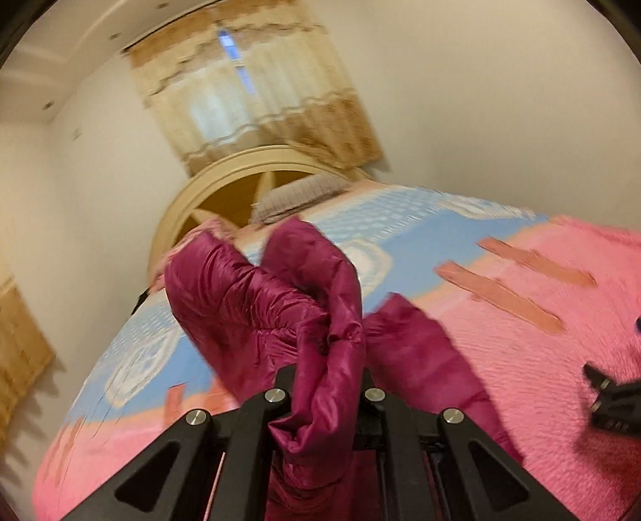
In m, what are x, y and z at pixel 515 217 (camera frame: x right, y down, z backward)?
(0.493, -0.119, -0.513)

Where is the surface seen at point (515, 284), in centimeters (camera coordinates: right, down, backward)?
(30.2, 3.2, -31.3)

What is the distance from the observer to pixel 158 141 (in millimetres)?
1533

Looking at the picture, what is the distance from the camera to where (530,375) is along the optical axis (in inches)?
7.26

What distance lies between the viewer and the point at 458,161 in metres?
1.586

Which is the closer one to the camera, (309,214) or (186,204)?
(309,214)

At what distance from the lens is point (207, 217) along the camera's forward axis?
1.736 metres

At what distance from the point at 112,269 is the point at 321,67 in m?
2.353

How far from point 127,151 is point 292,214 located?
1.493m

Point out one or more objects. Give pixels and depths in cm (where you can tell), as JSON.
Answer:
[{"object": "maroon puffer jacket", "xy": [251, 295]}, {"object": "pink bedspread", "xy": [527, 349], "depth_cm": 21.2}]

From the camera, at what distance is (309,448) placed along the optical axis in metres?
0.059

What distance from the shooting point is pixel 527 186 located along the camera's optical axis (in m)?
1.065

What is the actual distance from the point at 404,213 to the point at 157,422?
2.875 feet

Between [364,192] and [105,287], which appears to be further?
[105,287]

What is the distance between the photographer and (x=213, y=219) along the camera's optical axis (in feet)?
5.570

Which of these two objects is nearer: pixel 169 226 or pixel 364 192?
pixel 364 192

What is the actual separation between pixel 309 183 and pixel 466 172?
1119 millimetres

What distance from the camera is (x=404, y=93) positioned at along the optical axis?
165.9 centimetres
